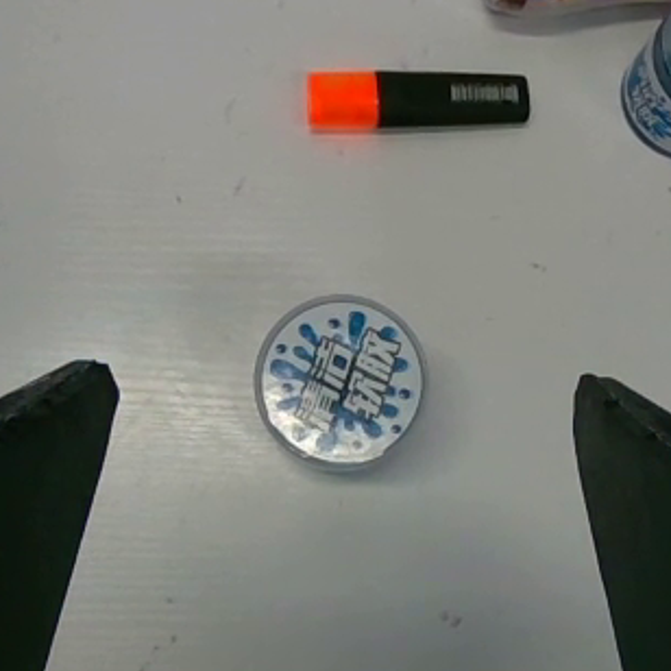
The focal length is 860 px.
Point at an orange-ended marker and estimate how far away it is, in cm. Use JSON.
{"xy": [351, 101], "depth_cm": 39.0}
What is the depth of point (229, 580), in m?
0.357
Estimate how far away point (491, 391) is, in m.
0.382
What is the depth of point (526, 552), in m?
0.368
